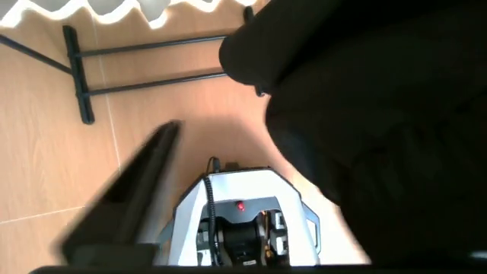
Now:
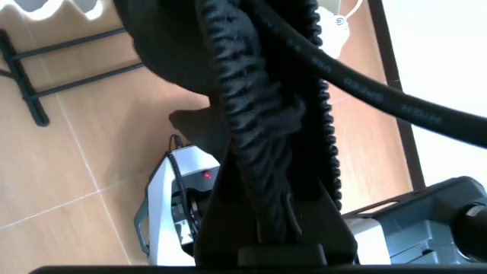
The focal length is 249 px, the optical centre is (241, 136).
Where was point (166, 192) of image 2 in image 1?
[194, 217]
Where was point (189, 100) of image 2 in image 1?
[233, 122]
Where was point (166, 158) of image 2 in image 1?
[201, 181]
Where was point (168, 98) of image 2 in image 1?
[212, 117]
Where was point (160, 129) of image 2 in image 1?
[199, 146]
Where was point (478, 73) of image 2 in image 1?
out of view
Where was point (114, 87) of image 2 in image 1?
[162, 97]
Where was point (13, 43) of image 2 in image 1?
[79, 42]
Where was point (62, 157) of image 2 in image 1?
[98, 157]
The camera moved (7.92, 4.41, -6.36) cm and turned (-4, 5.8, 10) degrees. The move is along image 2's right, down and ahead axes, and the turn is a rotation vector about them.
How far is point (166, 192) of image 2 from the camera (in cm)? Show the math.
In image 1: (194, 217)
Lens distortion: small
With the camera's turn undone = (194, 217) rotated by (4, -5.8, -10) degrees = (182, 209)
Disparity in y = 209 − 192 = 17 px
Pixels from centre = 209 − 136 = 73 px
Depth = (focal length × move down − pixels from centre × move ahead) ÷ disparity = (249 × 4.41 − 73 × (-6.36)) ÷ 17 = (1098.09 − (-464.28)) ÷ 17 = 1562.37 ÷ 17 = 91.9 cm
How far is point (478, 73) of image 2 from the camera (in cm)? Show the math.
In image 1: out of view, so can't triangulate
Estimated depth ≈ 107.3 cm
